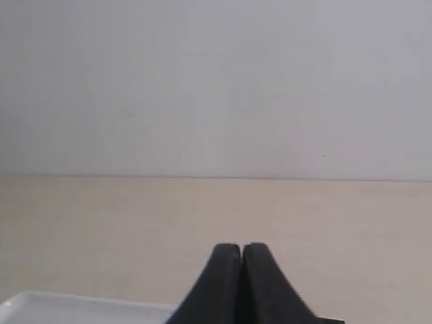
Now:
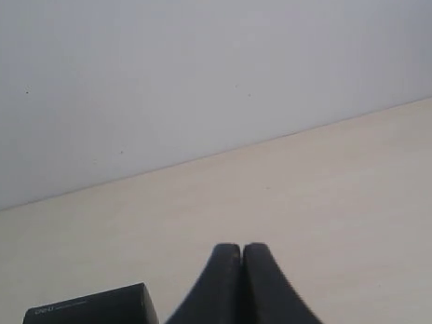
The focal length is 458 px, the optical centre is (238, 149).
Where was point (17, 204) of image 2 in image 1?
[224, 175]
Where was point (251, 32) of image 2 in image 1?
out of view
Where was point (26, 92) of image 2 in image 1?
[258, 85]
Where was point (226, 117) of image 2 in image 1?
out of view
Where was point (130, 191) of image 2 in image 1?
[325, 194]
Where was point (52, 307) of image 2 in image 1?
hidden
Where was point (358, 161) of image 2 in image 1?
out of view
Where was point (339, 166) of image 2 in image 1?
out of view
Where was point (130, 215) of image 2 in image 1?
[323, 221]
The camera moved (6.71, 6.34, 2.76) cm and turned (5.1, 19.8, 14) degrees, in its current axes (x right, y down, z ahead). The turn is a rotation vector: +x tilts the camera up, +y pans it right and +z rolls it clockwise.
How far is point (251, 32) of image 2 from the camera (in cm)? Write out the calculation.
Same point in image 1: out of view, so can't triangulate
Estimated depth ≈ 61.8 cm
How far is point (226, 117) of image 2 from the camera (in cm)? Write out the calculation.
Same point in image 1: out of view, so can't triangulate
Estimated depth ≈ 67.1 cm
